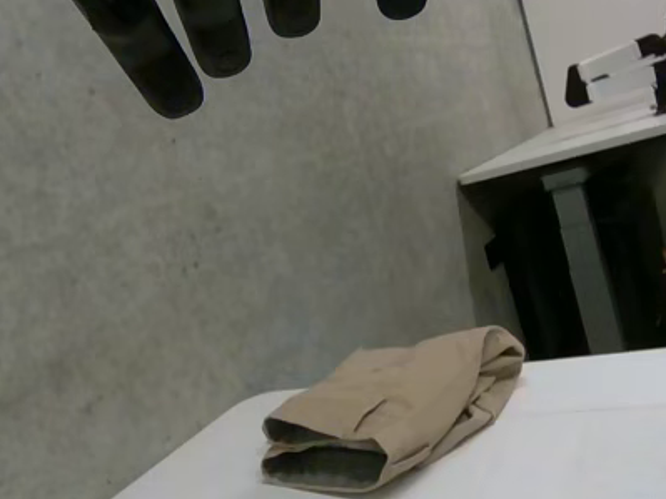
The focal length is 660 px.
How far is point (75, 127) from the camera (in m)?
0.780
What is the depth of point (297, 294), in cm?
107.7
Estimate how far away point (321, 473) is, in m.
0.609
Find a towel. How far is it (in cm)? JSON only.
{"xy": [394, 409], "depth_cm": 57.1}
